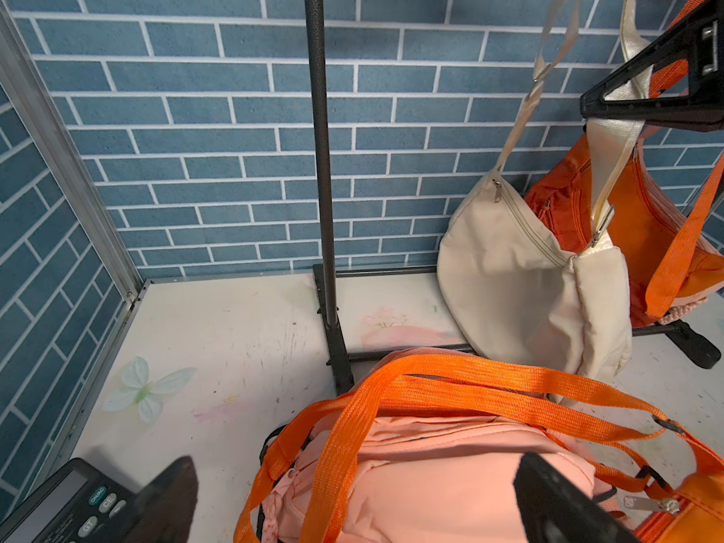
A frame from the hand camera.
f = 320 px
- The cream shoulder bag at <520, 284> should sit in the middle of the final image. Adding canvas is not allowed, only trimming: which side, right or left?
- left
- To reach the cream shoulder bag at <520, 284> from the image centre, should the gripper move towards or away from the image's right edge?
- towards
